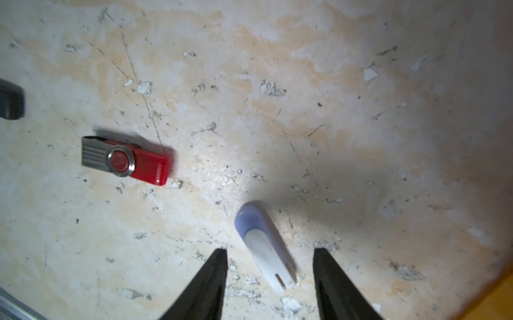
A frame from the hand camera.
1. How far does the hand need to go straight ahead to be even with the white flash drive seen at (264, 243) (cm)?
1.5
